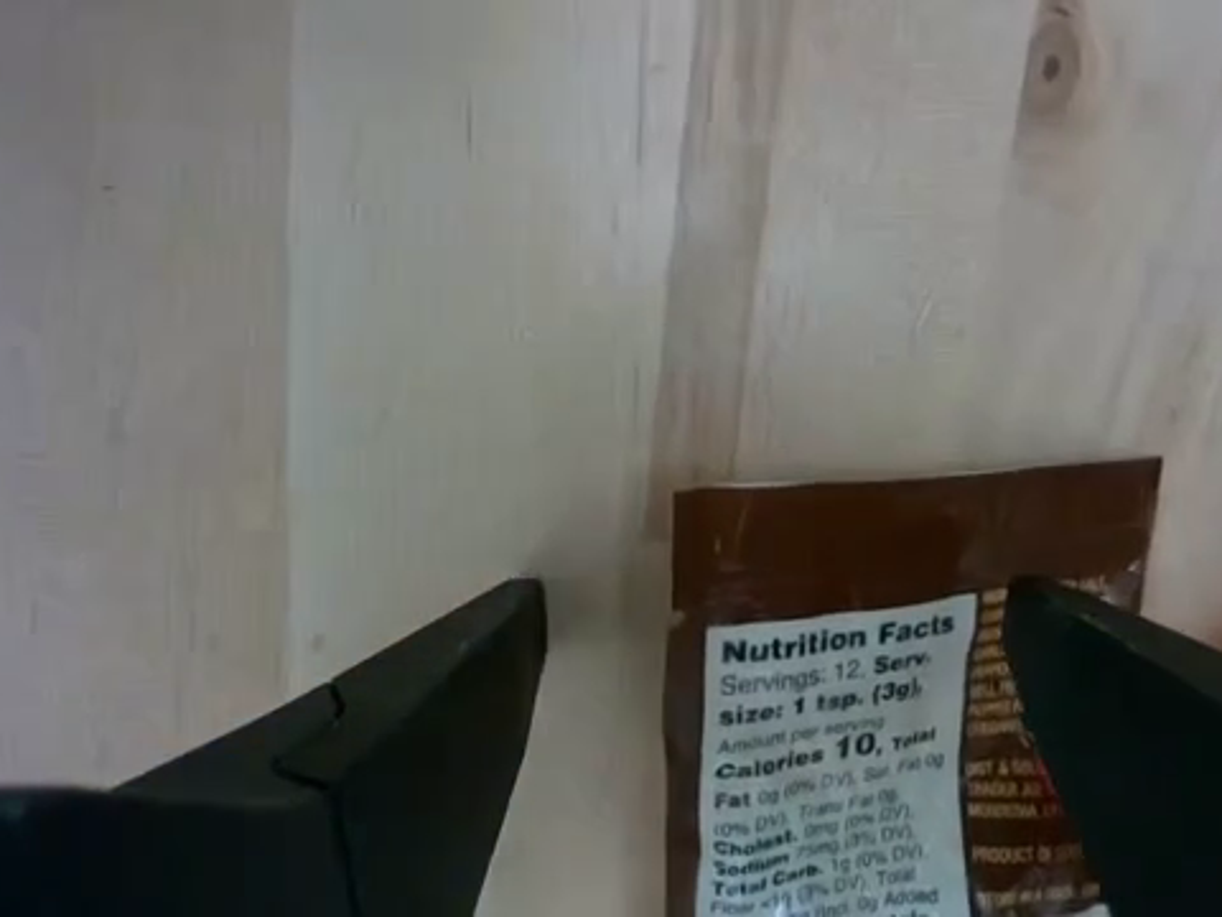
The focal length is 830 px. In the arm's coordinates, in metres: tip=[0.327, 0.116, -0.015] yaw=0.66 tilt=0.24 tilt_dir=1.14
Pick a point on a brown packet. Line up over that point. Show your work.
Brown packet: at (910, 689)
Spot straight below the gripper: (775, 610)
Offset right in the image ≈ 0.016 m
Offset up in the image ≈ -0.009 m
Image right, in the arm's axes = (cos(yaw), sin(yaw)) = (cos(0.66), sin(0.66)) = (0.790, 0.613)
Image up, in the arm's axes = (-sin(yaw), cos(yaw)) = (-0.613, 0.790)
Move = offset right × image right + offset up × image up = 0.016 × (0.790, 0.613) + (-0.009) × (-0.613, 0.790) = (0.018, 0.003) m
Goal = tip + move = (0.327, 0.116) + (0.018, 0.003) = (0.345, 0.119) m
Length of the move = √(0.018² + 0.003²) = 0.018 m
Lined up already (within 0.02 m)? 0.018 < 0.02, so yes
